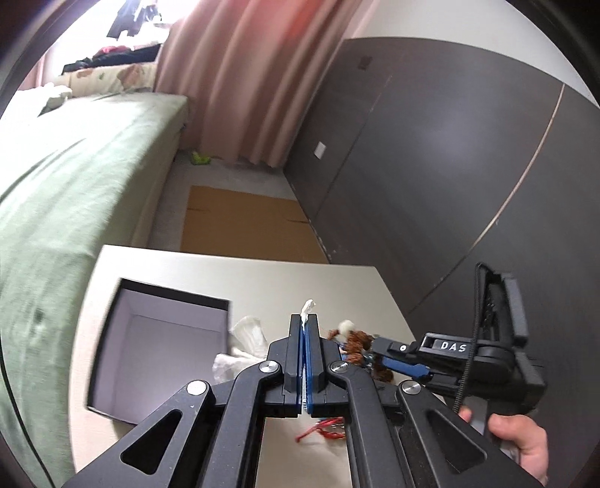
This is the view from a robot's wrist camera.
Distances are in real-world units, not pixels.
Q: Can you estimate how far the spot at pixel (431,135) is from the spot at pixel (289,116)? No need to be exact.
A: 40in
Q: If you measured straight from the spot at pixel (203,286) to the spot at pixel (207,368) with a ruler, what would you get? No need to be exact.
A: 4in
Q: I need to know: is the spot at pixel (404,153) over 40in from the camera?
A: No
Q: is the spot at pixel (203,286) closer than 6.4in to the camera
A: No
Q: I need to know: is the spot at pixel (207,368) nearer the camera than the spot at pixel (246,100) is?
A: Yes
Q: Can you see whether the spot at pixel (431,135) or the spot at pixel (206,234) is farther from the camera?
A: The spot at pixel (206,234)
